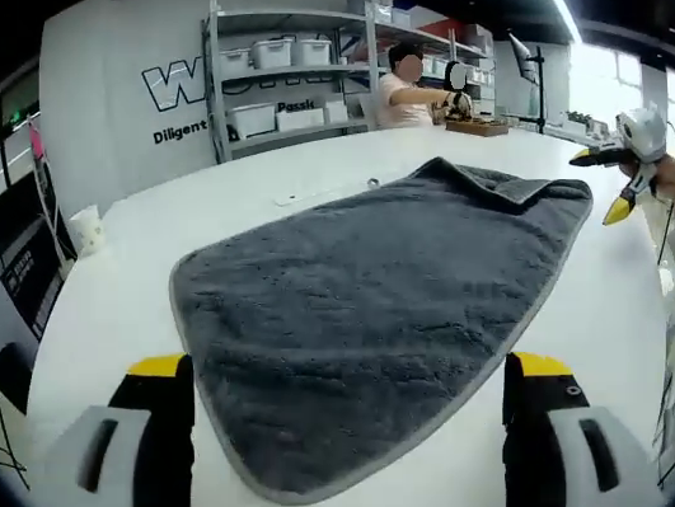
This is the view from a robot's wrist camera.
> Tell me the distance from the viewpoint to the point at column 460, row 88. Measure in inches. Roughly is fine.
It's about 72 inches away.
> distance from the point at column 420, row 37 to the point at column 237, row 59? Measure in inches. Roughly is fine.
Best guess: 92 inches.
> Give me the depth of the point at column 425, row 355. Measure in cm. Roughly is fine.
About 17 centimetres from the camera.
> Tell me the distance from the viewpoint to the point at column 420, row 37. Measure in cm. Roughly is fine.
Depth: 244 centimetres.
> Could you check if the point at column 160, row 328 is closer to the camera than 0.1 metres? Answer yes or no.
No.
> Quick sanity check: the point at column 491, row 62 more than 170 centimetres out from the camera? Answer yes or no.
Yes.
